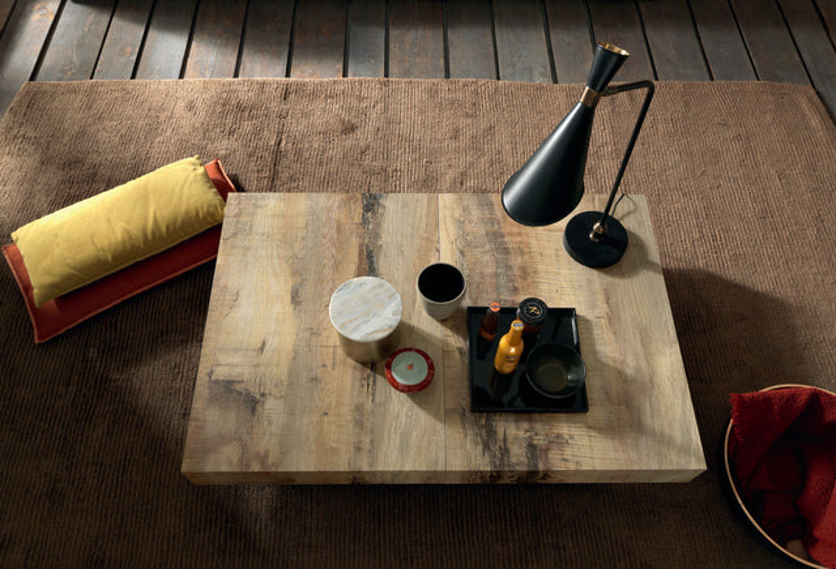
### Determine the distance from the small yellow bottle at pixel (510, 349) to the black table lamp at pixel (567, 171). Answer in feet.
1.3 ft

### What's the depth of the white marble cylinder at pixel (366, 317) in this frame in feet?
5.1 ft

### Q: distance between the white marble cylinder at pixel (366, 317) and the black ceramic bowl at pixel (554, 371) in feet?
1.4 ft

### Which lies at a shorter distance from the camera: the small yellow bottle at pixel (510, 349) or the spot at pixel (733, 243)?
the small yellow bottle at pixel (510, 349)

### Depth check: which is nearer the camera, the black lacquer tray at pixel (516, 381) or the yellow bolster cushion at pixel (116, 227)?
the black lacquer tray

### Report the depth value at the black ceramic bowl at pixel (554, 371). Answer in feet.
5.4 ft

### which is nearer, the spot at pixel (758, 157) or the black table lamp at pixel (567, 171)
the black table lamp at pixel (567, 171)

